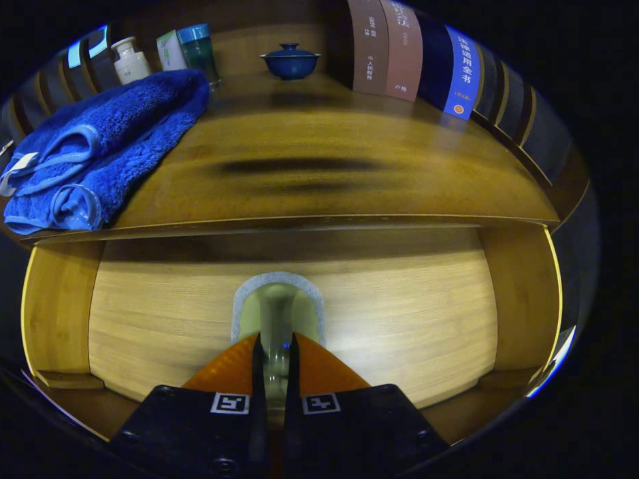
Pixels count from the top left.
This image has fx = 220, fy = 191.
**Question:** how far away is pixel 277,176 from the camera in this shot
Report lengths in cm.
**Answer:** I'd say 10.0 cm.

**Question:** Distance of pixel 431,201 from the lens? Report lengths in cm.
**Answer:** I'd say 9.9 cm.

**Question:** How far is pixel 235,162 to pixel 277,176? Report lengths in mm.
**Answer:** It's about 28 mm.

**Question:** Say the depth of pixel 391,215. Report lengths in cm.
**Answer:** 9.2 cm, roughly.

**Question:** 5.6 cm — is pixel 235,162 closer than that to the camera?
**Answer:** Nope.

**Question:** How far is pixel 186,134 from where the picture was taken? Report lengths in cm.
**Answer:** I'd say 12.4 cm.

